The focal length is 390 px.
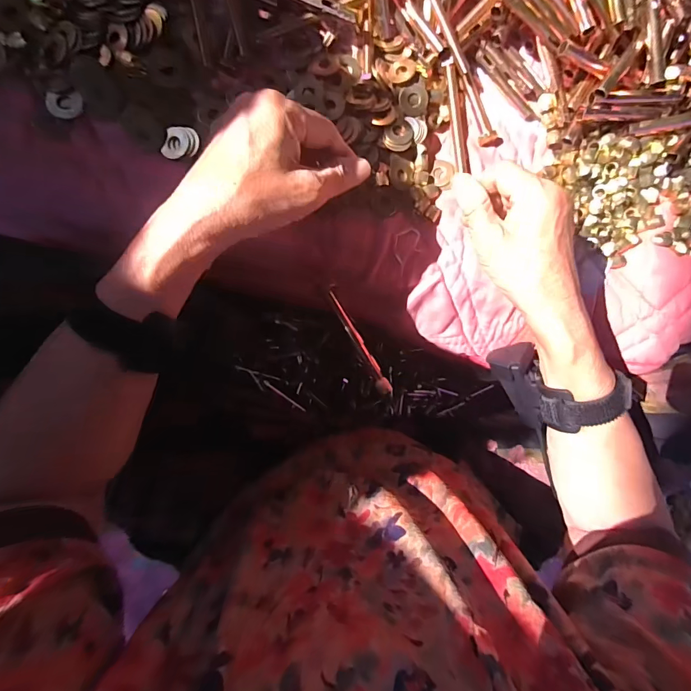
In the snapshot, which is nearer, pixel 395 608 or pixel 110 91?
pixel 395 608

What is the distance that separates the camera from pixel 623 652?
0.216 metres

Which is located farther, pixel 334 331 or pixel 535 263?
pixel 334 331

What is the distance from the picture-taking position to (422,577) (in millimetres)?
265

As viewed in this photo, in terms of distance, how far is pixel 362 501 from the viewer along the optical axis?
0.342m

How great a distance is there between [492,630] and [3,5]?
1.737ft

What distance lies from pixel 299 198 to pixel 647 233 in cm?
35.2

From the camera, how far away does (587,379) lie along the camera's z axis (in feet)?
0.856

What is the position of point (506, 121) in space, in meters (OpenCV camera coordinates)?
(0.151, -0.209, 0.340)

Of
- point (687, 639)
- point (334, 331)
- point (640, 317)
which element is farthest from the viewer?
point (334, 331)

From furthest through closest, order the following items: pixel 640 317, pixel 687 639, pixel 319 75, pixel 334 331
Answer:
pixel 334 331 > pixel 640 317 > pixel 319 75 > pixel 687 639

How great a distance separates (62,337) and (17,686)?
0.152m

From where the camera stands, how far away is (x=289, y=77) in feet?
1.058

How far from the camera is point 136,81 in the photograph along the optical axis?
300 mm

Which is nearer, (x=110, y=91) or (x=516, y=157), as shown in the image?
(x=110, y=91)

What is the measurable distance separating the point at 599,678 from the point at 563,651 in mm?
18

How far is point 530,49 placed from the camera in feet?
1.087

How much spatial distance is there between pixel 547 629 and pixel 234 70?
44.3 centimetres

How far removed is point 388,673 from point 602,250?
0.388 metres

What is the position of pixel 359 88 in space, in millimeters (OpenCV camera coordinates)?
(13, -220, 320)

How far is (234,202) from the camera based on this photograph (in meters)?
0.212

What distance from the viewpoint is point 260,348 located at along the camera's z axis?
743 mm

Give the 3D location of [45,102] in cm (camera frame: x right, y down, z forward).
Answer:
(-21.9, -18.0, 29.7)
